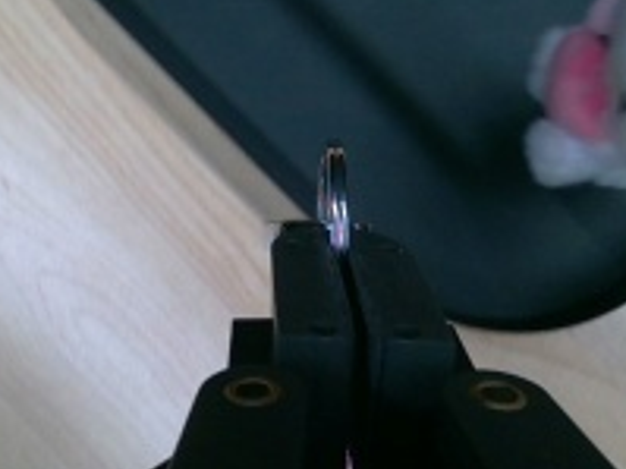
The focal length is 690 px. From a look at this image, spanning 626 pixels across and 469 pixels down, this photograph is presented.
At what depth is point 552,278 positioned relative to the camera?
0.856 feet

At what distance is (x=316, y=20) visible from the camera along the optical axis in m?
0.264

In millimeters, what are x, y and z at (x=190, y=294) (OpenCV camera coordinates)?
(-48, 23, 265)

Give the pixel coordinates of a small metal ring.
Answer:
[335, 184]

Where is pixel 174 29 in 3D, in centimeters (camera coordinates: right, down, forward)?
(-5.4, -7.9, 26.6)

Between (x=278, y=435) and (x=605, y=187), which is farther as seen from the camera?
(x=605, y=187)

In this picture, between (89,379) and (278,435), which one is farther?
(89,379)

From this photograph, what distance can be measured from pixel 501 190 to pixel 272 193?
8.7 cm

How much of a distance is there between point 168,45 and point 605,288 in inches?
7.49

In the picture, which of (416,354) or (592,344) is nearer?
(416,354)

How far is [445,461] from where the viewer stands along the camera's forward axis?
7.0cm

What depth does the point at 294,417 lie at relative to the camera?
0.222 feet

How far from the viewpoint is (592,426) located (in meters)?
0.261

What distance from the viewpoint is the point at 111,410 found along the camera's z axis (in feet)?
0.866

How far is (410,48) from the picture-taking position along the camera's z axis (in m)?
0.263

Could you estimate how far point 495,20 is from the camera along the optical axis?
0.263 meters

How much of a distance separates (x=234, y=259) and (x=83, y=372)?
7.5 centimetres
